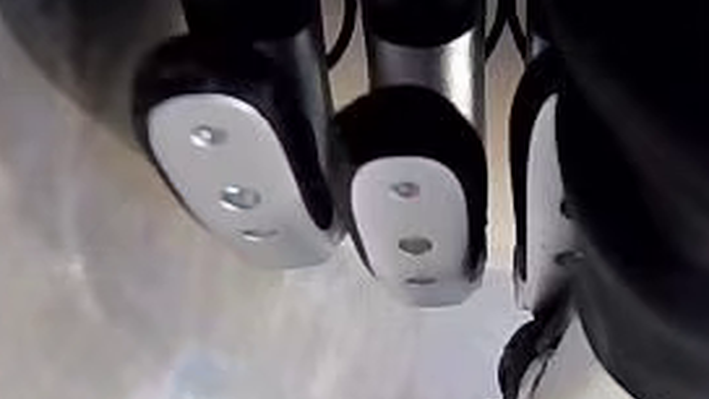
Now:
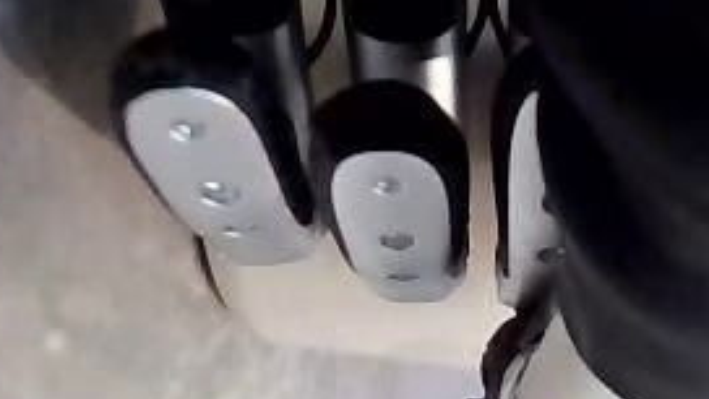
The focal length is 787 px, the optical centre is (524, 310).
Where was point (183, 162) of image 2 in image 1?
moved
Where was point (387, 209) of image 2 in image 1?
moved
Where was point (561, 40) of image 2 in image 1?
on the gripper
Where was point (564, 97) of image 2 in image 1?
on the gripper
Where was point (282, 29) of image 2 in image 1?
on the gripper
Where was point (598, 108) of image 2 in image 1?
on the gripper
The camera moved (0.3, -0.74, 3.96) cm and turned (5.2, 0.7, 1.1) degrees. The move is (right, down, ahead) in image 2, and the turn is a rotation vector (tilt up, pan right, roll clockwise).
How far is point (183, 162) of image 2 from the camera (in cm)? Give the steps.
Match in image 1: it moved, so can't triangulate
Depth: about 9.9 cm
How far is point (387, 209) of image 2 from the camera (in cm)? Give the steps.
Match in image 1: it moved, so can't triangulate
Depth: about 10.3 cm
